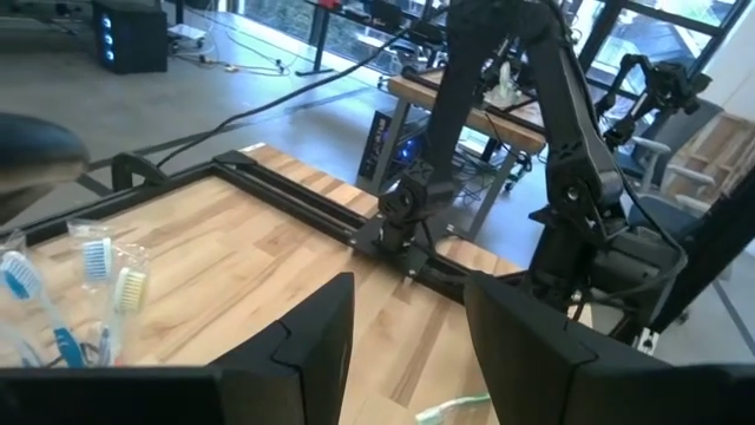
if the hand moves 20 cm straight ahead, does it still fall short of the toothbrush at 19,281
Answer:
No.
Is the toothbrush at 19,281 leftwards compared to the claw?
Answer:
Yes.
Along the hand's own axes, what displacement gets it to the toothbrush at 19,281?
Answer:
Left: 22.7 cm, down: 5.9 cm, forward: 10.3 cm.
